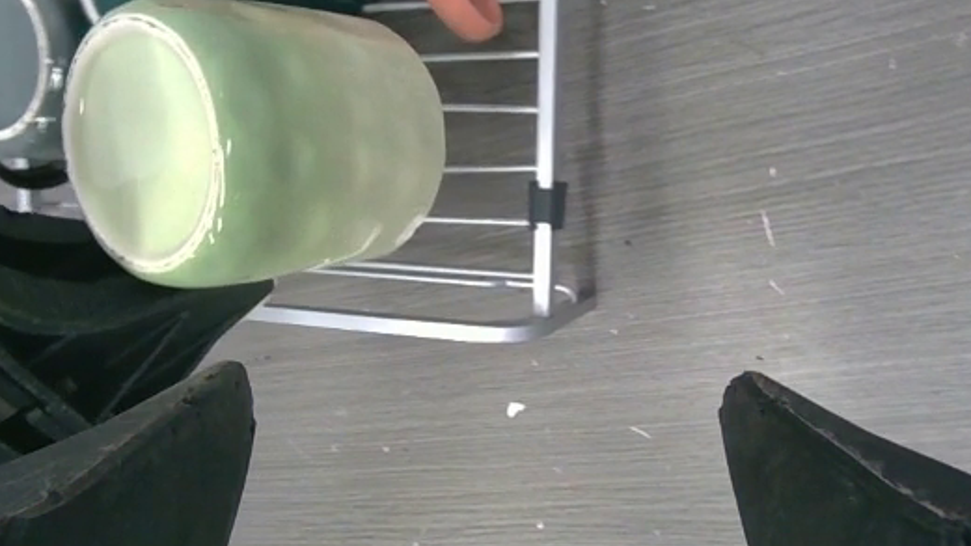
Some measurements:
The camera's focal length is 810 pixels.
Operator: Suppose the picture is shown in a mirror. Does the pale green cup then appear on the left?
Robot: no
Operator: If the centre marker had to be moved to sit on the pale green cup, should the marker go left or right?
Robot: left
